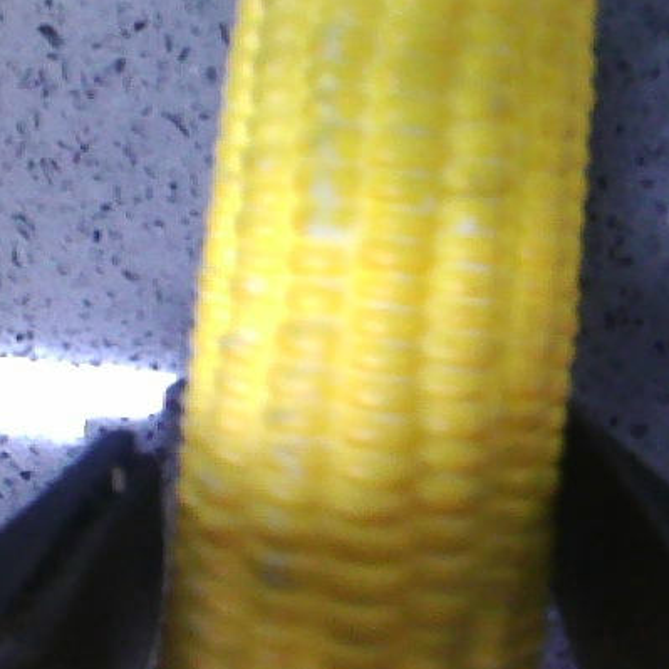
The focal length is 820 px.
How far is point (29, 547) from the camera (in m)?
0.078
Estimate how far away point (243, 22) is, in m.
0.100
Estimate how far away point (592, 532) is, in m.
0.083
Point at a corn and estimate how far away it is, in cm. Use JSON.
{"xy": [386, 329], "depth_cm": 8.2}
